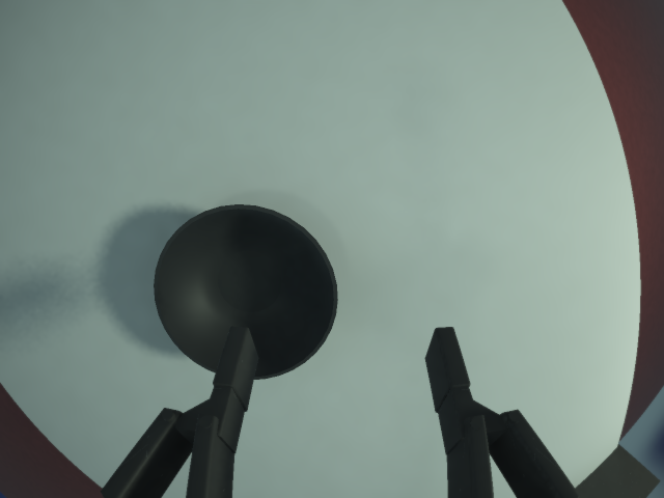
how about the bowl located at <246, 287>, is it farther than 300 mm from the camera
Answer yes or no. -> No.
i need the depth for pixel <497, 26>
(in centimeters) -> 23.7 cm.
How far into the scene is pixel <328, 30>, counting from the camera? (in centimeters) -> 22.1 cm.
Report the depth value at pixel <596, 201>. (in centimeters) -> 30.1 cm.
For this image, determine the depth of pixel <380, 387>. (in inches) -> 11.9 in.
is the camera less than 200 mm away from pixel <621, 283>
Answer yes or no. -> No.
